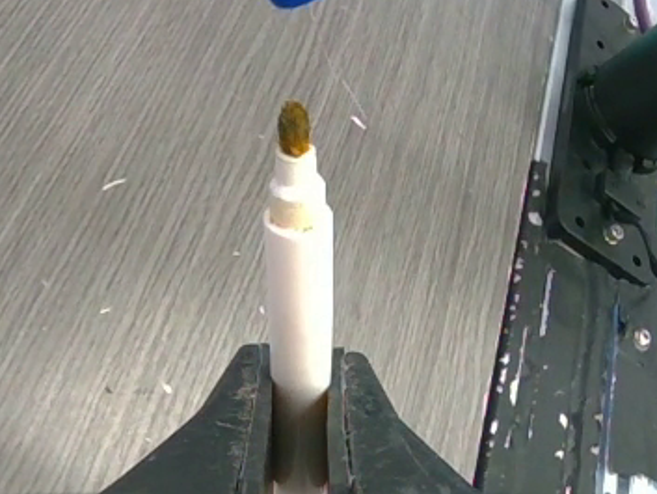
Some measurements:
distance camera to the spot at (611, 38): 49.5 cm.
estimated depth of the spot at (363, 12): 40.0 cm.
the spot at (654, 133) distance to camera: 42.5 cm.
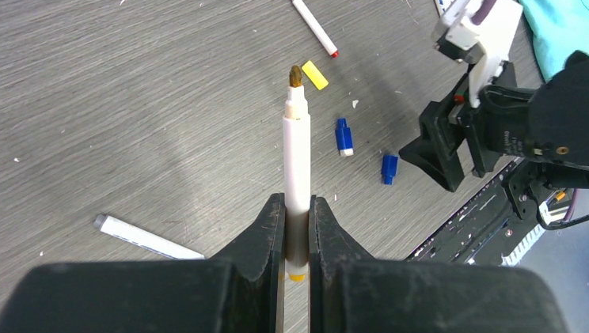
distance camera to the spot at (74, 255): 26.8 cm.
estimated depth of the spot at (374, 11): 39.1 cm.
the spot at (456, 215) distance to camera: 44.2 cm.
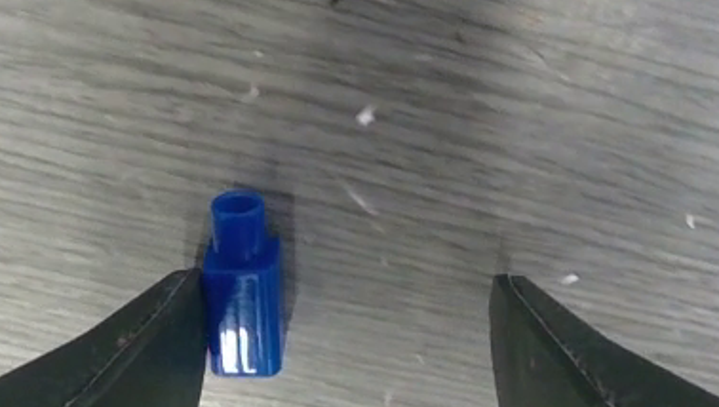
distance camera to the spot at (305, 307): 15.5 cm.
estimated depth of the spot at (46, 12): 12.9 cm.
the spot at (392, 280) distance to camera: 15.2 cm.
